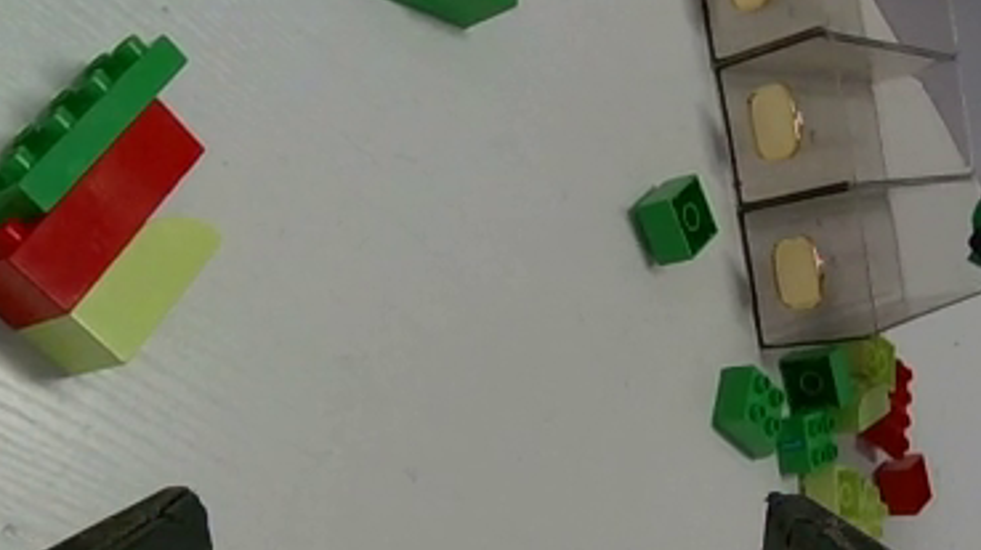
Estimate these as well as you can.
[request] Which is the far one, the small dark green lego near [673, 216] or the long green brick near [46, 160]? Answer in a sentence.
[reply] The small dark green lego is more distant.
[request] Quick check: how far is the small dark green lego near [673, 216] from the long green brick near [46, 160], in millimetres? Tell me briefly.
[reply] About 298 mm.
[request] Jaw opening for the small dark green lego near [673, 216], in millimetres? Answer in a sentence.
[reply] It measures about 37 mm.
